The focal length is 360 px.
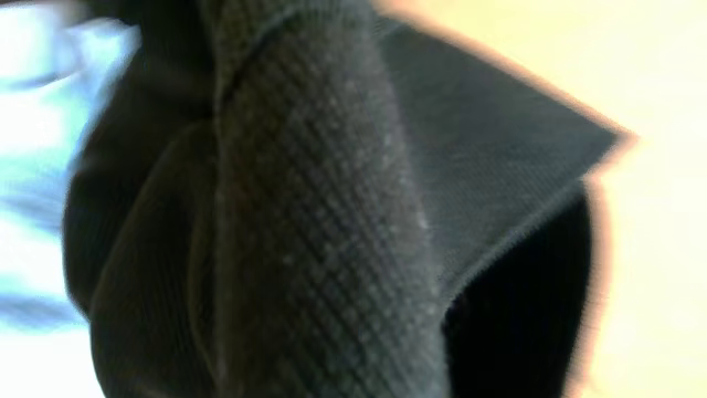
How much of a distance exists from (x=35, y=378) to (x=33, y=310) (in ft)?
0.160

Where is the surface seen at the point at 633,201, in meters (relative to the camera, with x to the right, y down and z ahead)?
(0.258, 0.002, 0.330)

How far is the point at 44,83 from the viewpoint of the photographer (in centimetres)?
25.8

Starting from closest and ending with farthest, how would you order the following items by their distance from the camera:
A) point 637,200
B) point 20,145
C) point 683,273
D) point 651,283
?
point 20,145 → point 637,200 → point 683,273 → point 651,283

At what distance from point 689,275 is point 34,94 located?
0.608 meters

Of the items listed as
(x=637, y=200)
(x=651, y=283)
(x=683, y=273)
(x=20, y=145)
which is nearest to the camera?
(x=20, y=145)

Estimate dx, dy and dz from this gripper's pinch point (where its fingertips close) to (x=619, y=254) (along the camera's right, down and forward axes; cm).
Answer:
(29.7, 2.8, 30.3)

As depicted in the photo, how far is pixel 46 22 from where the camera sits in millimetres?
258

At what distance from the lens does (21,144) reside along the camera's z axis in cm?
25.1

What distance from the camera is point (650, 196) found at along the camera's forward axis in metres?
0.316

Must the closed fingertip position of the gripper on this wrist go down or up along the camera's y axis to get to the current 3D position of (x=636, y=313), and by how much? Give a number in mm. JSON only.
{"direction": "down", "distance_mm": 118}

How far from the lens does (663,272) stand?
38.6cm

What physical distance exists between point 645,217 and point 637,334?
28.9cm

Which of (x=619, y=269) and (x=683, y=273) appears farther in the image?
(x=619, y=269)

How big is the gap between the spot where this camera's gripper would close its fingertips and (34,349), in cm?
28.8

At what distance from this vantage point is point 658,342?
0.508 metres

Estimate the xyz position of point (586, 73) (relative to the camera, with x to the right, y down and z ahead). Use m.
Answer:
(0.169, -0.092, 0.260)

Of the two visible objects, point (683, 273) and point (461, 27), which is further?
point (683, 273)

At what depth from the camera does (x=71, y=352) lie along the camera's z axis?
10.46 inches

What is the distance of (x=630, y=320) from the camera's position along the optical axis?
49.5 centimetres

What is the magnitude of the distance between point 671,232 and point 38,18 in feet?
1.823

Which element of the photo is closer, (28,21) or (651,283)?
(28,21)

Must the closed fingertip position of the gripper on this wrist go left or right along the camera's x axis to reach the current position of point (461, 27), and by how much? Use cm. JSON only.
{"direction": "right", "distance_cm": 8.4}

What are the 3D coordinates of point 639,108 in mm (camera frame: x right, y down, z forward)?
(209, -67, 261)

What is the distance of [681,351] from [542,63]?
1.630 ft

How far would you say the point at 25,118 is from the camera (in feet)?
0.827
